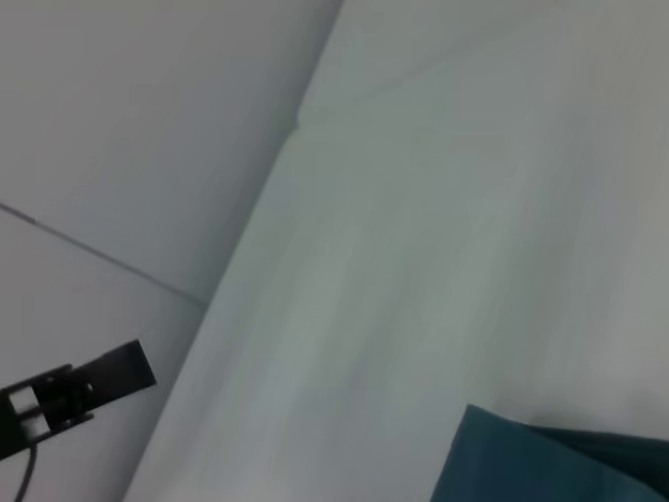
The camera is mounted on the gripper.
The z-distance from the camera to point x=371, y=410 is 527 millimetres.
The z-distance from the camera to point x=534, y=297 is 442 millimetres.
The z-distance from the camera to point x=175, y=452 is 791 millimetres.
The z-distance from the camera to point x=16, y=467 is 873 millimetres.
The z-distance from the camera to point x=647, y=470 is 329 millimetres.
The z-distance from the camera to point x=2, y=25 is 866 millimetres.
